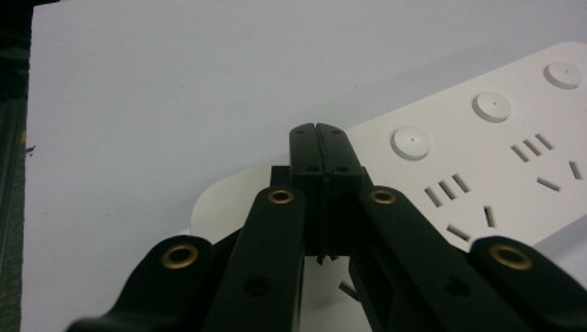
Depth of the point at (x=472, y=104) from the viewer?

0.127 meters.

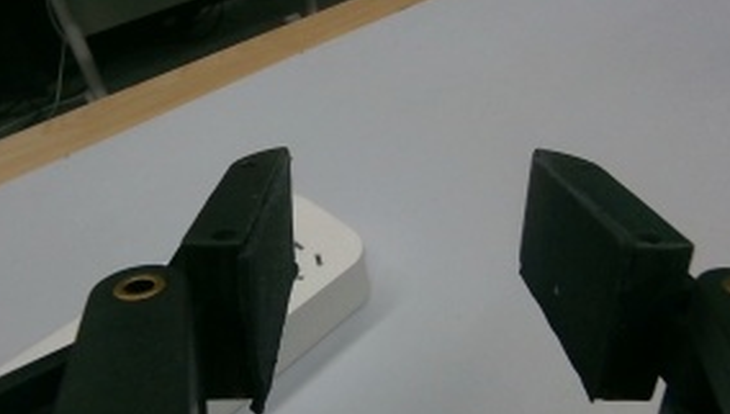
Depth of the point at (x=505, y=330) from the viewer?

0.255 meters.

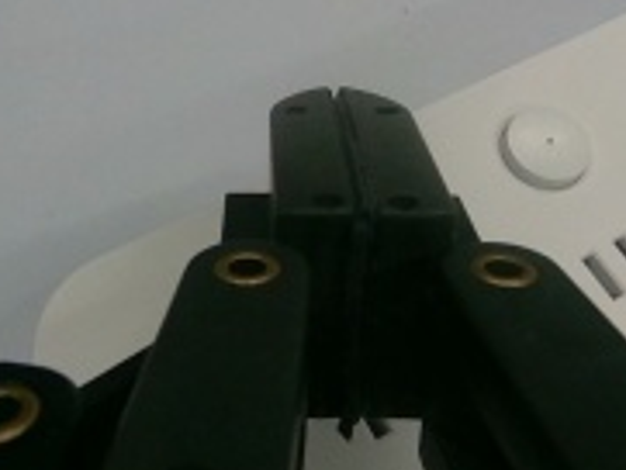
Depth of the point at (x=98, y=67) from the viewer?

0.166 meters.

